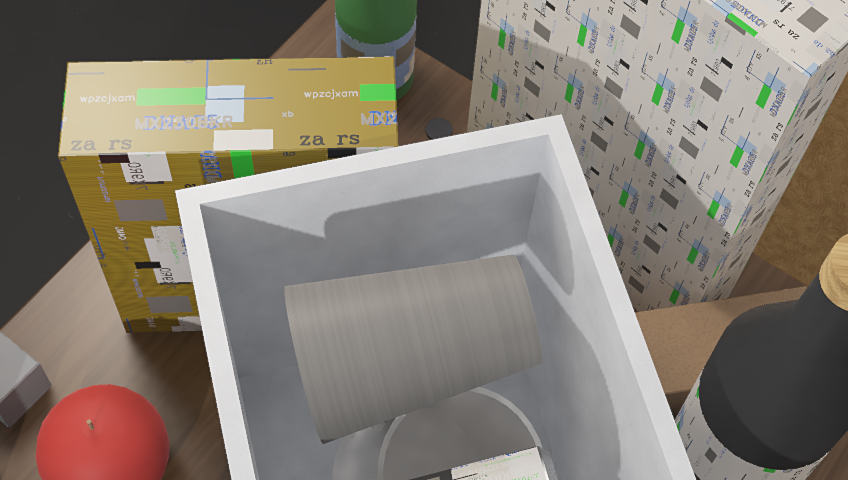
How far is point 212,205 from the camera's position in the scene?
0.65m

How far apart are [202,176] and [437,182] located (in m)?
0.12

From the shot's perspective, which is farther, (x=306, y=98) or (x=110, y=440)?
(x=110, y=440)

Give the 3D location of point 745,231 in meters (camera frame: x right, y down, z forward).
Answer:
(0.184, -0.005, 0.756)

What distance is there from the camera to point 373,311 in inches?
24.24

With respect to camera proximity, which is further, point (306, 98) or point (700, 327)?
point (700, 327)

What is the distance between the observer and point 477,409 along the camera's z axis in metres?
0.72

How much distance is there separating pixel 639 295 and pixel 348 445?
236 millimetres

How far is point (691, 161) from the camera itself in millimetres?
717

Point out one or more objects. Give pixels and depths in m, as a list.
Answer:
- mug (436,438): 0.763 m
- coin (438,129): 0.937 m

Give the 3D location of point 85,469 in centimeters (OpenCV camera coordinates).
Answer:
(-19.0, 12.9, 74.2)

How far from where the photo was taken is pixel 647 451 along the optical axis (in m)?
0.62

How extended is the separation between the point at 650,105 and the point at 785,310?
0.15 metres

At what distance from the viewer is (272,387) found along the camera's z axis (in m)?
0.84

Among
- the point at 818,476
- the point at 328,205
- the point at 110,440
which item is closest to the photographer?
the point at 328,205

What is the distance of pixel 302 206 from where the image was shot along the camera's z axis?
0.68 meters

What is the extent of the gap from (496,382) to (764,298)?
17.5 cm

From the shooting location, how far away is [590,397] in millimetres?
702
